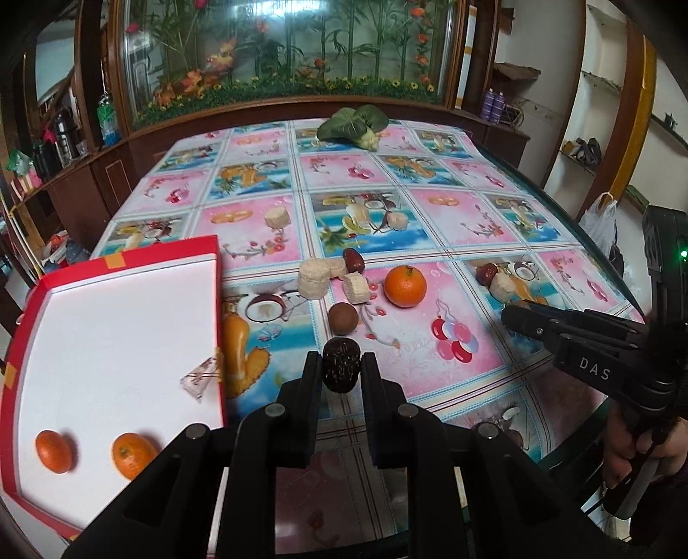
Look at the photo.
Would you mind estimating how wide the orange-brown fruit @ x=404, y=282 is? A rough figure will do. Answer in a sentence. The orange-brown fruit @ x=404, y=282 has a width of 0.03 metres.
